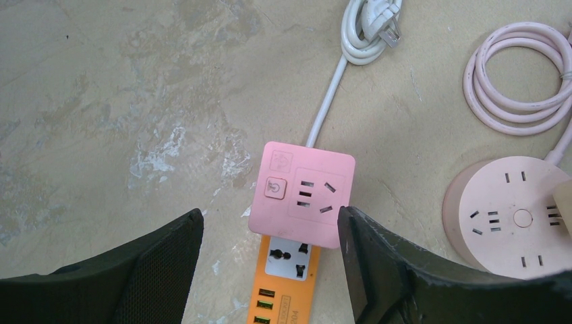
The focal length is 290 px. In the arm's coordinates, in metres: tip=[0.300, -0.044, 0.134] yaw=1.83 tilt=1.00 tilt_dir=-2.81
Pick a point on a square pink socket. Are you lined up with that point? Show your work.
Square pink socket: at (303, 192)
Going straight down, the gripper lands at: (282, 211)
Error right in the picture ≈ 0.014 m
Error up in the picture ≈ 0.012 m
Picture right, in the arm's axes = (cos(yaw), sin(yaw)) = (cos(1.83), sin(1.83)) = (-0.256, 0.967)
Picture up, in the arm's axes = (-sin(yaw), cos(yaw)) = (-0.967, -0.256)
Move = error right × picture right + error up × picture up = 0.014 × (-0.256, 0.967) + 0.012 × (-0.967, -0.256) = (-0.015, 0.010) m
Goal = tip + move = (0.300, -0.044) + (-0.015, 0.010) = (0.285, -0.034) m
Distance to move = √((-0.015)² + 0.010²) = 0.018 m
Lined up (within 0.02 m)? 0.018 < 0.02, so yes
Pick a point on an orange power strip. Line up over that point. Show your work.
Orange power strip: at (282, 295)
Going straight down, the gripper lands at: (282, 211)
Error right in the picture ≈ -0.006 m
Error up in the picture ≈ -0.067 m
Picture right, in the arm's axes = (cos(yaw), sin(yaw)) = (cos(1.83), sin(1.83)) = (-0.256, 0.967)
Picture up, in the arm's axes = (-sin(yaw), cos(yaw)) = (-0.967, -0.256)
Move = error right × picture right + error up × picture up = -0.006 × (-0.256, 0.967) + (-0.067) × (-0.967, -0.256) = (0.066, 0.011) m
Goal = tip + move = (0.300, -0.044) + (0.066, 0.011) = (0.366, -0.033) m
Distance to move = √(0.066² + 0.011²) = 0.067 m
Lined up already (within 0.02 m)? 0.067 ≥ 0.02, so no
